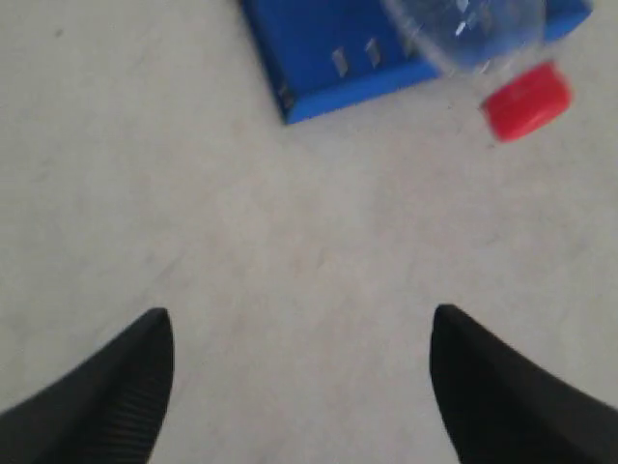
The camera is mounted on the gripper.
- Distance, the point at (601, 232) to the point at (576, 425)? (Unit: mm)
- 252 millimeters
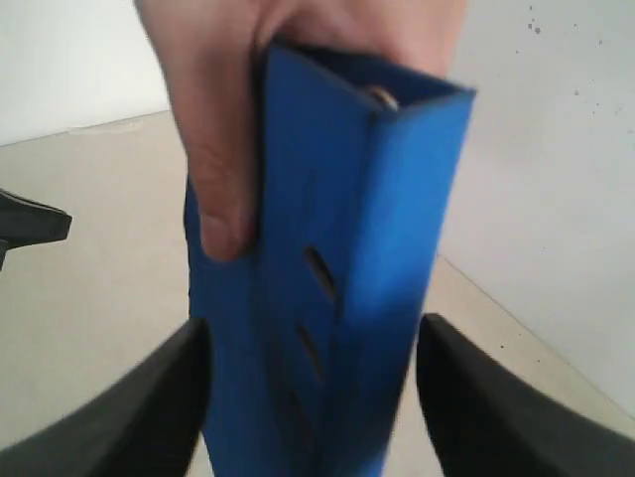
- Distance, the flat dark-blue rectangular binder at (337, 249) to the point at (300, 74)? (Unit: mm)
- 30 millimeters
